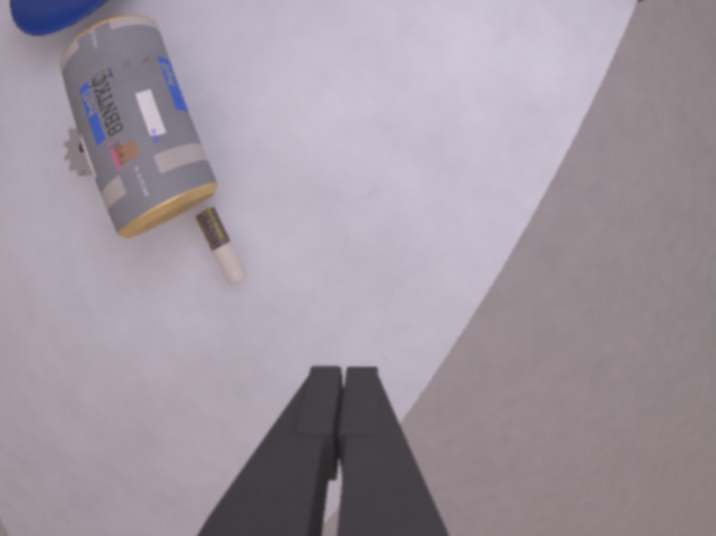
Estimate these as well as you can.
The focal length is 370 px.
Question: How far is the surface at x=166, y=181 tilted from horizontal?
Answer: About 37°

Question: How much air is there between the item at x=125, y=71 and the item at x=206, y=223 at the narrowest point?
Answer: About 4 mm

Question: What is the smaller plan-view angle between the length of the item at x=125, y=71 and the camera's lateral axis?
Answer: About 68°

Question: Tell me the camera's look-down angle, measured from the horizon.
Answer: About 74°

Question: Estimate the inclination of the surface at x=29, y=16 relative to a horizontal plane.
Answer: About 55°

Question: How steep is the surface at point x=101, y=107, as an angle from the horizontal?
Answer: About 5°

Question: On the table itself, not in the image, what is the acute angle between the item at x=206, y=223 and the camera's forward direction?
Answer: About 23°

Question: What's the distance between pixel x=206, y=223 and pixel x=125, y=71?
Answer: About 105 mm

